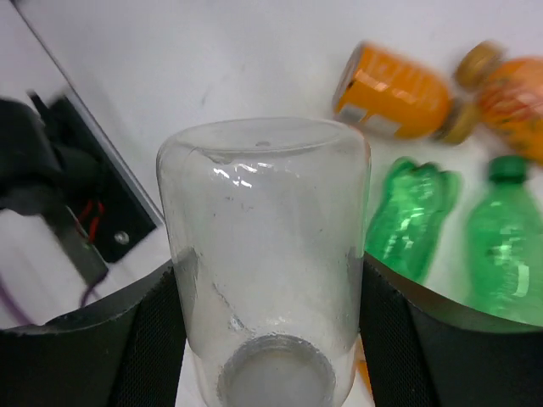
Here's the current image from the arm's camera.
Would pulling the green bottle near [419, 192] toward the cap near [507, 167] mean dragging it to the right in the image? yes
If only the right half of the picture were kept, would the cap near [507, 167] be cropped out? no
In a left-right flipped copy of this picture, which side would the green bottle near [419, 192] be on relative to the orange bottle near [510, 97], left or right? right
If the photo were a map with north at the top, would the orange bottle near [510, 97] be south of the cap near [507, 167]? no
